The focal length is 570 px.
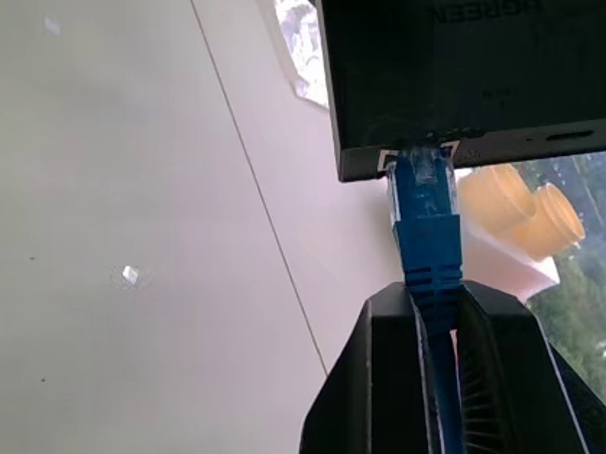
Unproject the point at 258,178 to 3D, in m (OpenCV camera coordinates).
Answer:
(-0.028, -0.030, 0.367)

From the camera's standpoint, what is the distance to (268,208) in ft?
1.175

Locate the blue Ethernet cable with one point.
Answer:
(427, 201)

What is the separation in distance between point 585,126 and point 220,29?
0.374m

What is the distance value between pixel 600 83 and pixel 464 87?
0.021 meters

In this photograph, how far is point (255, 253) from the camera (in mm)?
317

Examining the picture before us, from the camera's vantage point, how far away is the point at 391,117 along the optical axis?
3.53 inches

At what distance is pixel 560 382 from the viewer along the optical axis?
6.4 cm

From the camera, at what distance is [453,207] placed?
9.0 centimetres

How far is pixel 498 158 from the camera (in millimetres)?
99

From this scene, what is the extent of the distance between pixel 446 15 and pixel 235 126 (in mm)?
293

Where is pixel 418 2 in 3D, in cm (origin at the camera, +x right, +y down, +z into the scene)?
(1.9, -3.6, 9.2)

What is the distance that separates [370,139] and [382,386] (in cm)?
4.0

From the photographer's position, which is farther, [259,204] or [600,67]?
[259,204]

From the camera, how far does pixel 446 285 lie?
89mm

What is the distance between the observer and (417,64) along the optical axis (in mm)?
91

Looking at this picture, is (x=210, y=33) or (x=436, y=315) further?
(x=210, y=33)
